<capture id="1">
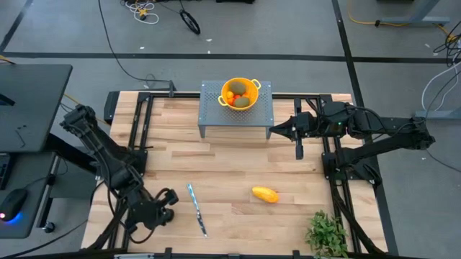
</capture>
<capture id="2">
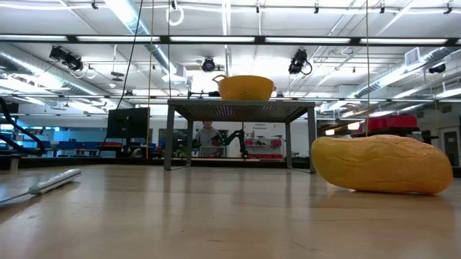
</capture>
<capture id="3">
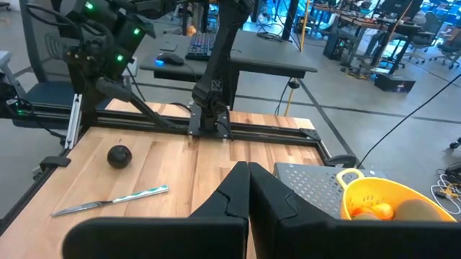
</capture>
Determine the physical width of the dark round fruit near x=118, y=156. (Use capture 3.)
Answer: 2.3 inches
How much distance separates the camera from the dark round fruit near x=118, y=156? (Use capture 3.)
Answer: 22.6 inches
